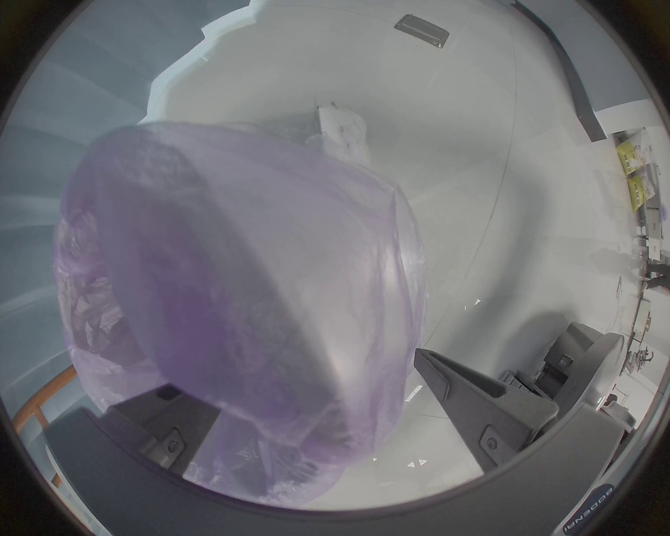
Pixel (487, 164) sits 24.3 cm from the camera.
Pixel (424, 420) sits 33.2 cm from the camera.
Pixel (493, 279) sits 27.4 cm from the camera.
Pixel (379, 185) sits 24.2 cm from the camera.
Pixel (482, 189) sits 25.1 cm from the camera.
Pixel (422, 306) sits 28.5 cm from the camera.
